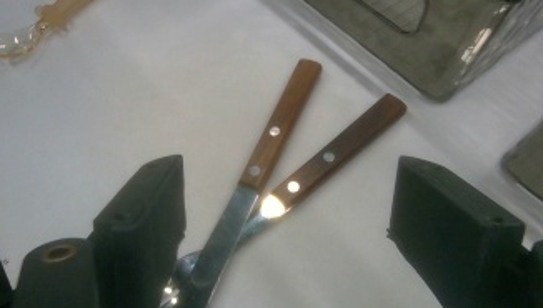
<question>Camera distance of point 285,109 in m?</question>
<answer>0.214 metres</answer>
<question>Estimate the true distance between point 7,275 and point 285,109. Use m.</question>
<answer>0.169 metres</answer>
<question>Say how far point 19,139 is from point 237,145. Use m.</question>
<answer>0.133 metres</answer>
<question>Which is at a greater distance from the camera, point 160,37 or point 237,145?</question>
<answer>point 160,37</answer>
